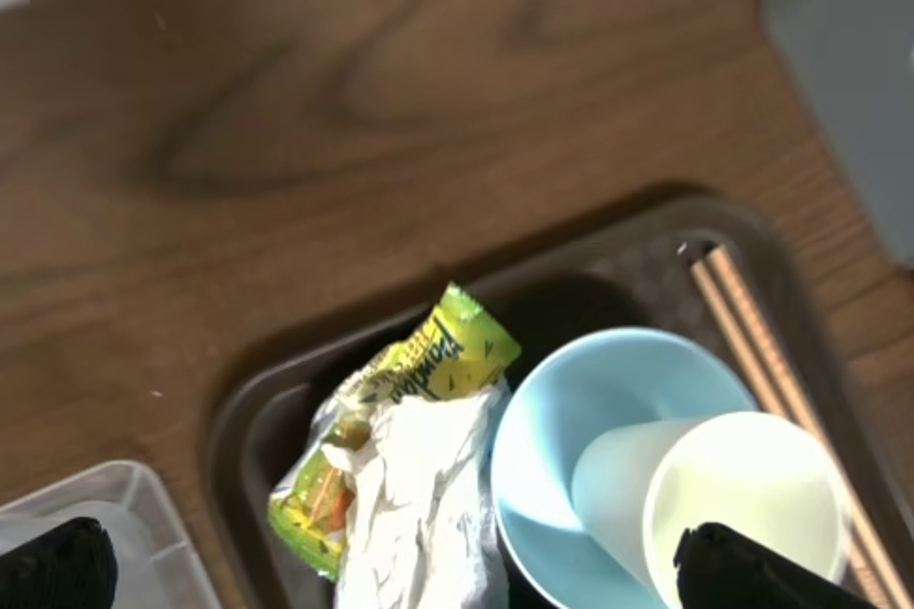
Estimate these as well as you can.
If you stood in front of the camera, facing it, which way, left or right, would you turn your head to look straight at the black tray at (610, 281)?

left

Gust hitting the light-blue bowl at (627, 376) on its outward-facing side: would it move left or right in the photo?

left

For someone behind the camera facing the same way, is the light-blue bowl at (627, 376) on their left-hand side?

no

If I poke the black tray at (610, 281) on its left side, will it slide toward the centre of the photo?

no

